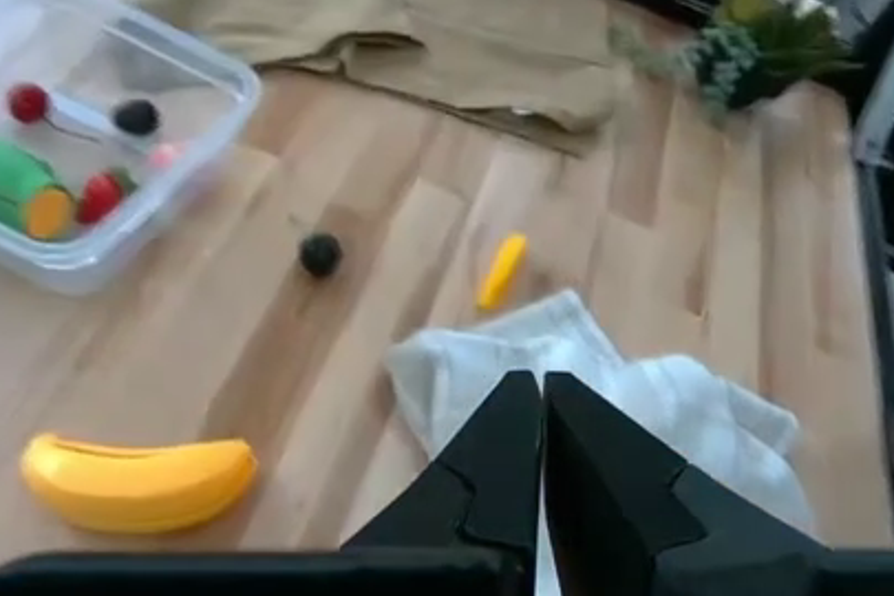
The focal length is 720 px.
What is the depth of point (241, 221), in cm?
43.6
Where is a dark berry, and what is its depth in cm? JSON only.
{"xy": [321, 252], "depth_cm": 41.8}
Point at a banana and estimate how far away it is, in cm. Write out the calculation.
Pixel: (131, 491)
Edge pixels: (136, 533), (139, 449)
Apparent span = √((139 − 136)² + (533 − 449)²) = 84 px
Real span ≈ 3.6 cm
Depth = focal length × real span ÷ apparent span = 720 × 3.6 ÷ 84 = 30.9 cm
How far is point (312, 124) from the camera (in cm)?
50.0
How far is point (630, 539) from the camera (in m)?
0.064
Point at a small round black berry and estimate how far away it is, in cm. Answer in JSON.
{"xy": [135, 113], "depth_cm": 44.6}
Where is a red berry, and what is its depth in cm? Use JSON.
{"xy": [27, 100], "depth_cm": 42.2}
